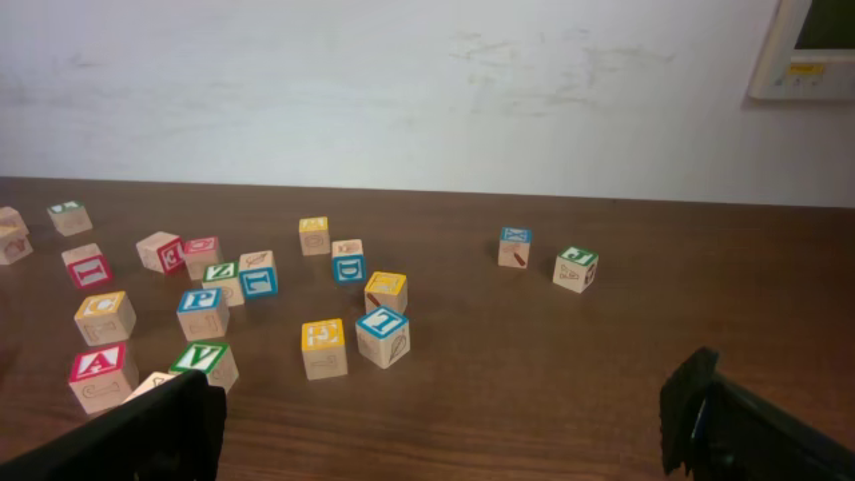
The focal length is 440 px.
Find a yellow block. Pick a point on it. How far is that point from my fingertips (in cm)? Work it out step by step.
Where the fingertips would meet: at (422, 398), depth ≈ 9.5 cm
Yellow block: at (325, 332), depth ≈ 33.2 cm
Forward = object depth - fingertip depth = 33.2 - 9.5 = 23.7 cm
Right of the fingertips ≈ -7.5 cm
Down from the fingertips ≈ 3.6 cm
Total distance = sqrt(forward^2 + right^2 + down^2) = sqrt(23.7^2 + (-7.5)^2 + 3.6^2) = 25.1 cm
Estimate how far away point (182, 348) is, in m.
0.363
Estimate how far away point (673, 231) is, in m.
0.545
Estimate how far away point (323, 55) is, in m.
0.578
